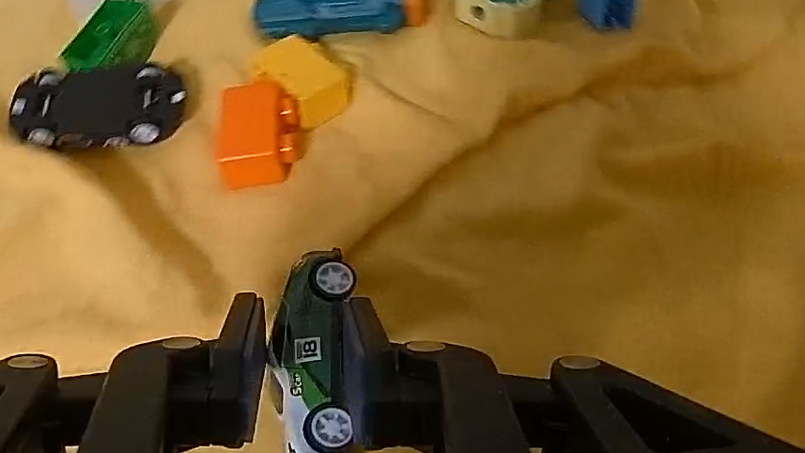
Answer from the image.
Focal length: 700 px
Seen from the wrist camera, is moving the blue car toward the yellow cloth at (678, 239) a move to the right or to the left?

right

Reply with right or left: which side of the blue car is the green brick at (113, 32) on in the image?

left

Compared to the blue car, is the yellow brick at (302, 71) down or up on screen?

down

